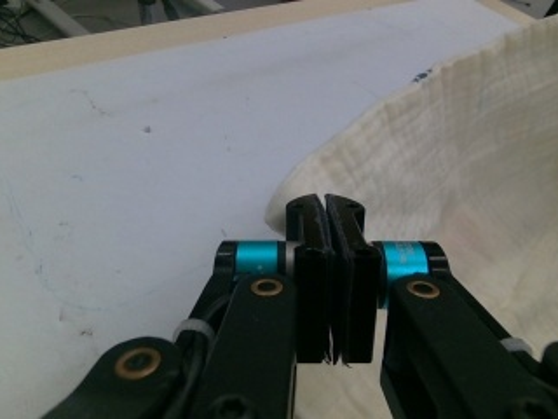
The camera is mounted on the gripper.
Using depth, how far is the spot at (112, 184) from the spot at (93, 294)? Answer: about 74mm
What distance is the spot at (536, 79) from the camera at? Answer: about 215mm
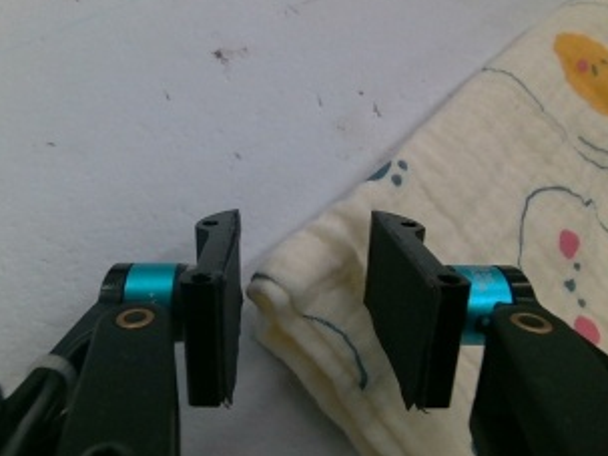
Using depth, how far is the spot at (1, 79) from the spot at (392, 374)? Answer: about 143mm
What distance is the spot at (348, 360) from the camera at? Answer: about 92mm
